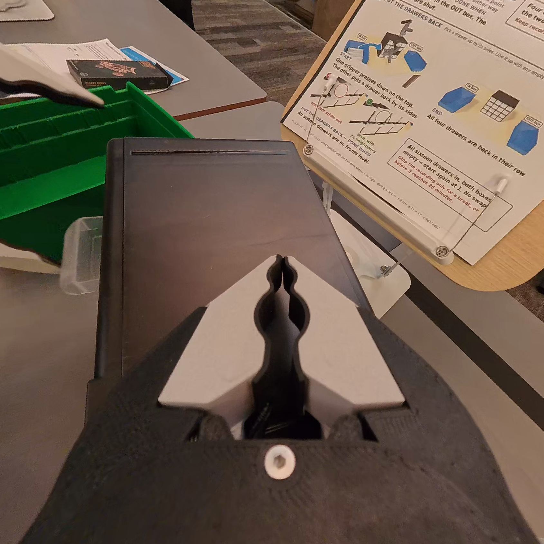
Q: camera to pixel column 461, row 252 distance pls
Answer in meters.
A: 0.261 m from the camera.
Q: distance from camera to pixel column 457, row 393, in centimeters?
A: Depth: 35.6 cm.
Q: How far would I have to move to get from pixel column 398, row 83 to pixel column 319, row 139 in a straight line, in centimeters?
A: 10.1 cm
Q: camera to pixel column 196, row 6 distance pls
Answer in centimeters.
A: I'd estimate 285.4 cm.
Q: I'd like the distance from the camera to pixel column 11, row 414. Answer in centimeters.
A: Roughly 28.5 cm.
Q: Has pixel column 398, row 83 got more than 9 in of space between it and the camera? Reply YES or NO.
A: YES
